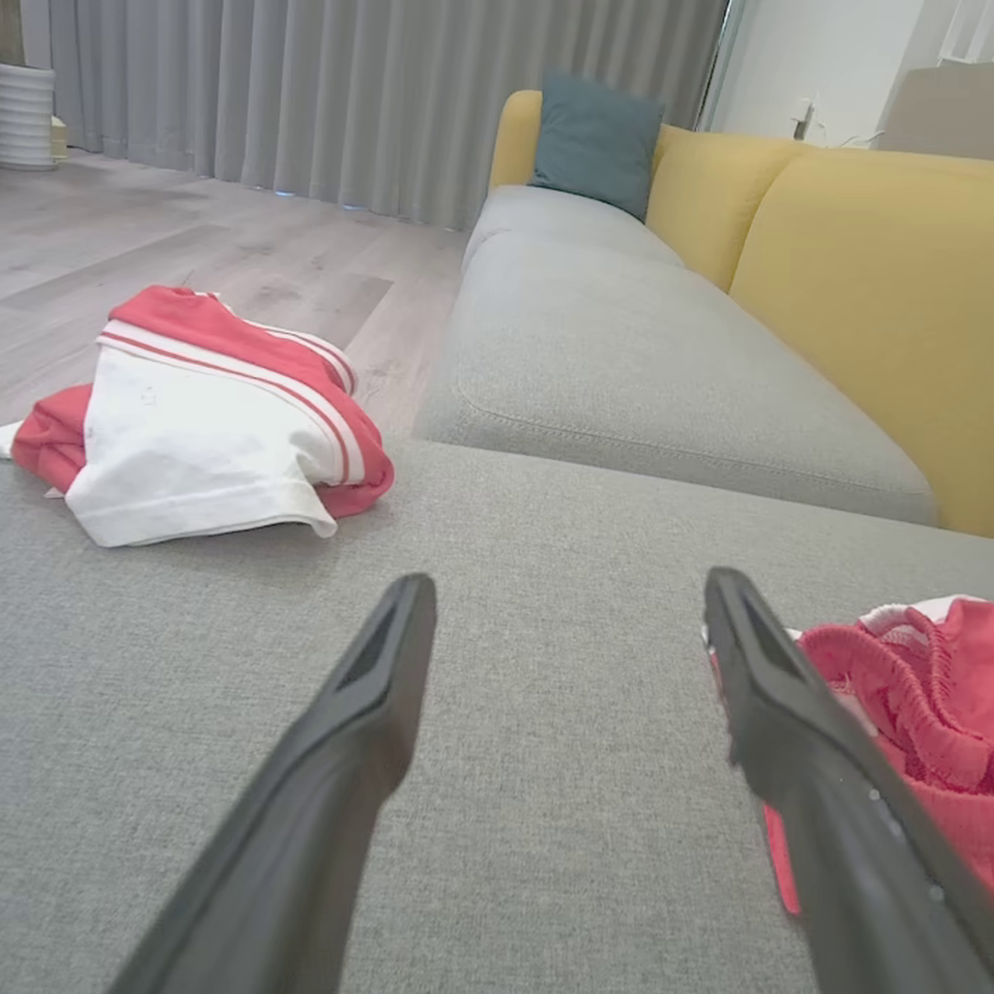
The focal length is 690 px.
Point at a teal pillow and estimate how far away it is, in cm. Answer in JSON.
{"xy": [600, 123], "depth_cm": 251.1}
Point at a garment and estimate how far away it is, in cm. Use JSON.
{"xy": [214, 438], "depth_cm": 30.1}
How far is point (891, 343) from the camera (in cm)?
94.8
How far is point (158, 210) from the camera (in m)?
2.47
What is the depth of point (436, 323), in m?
2.00
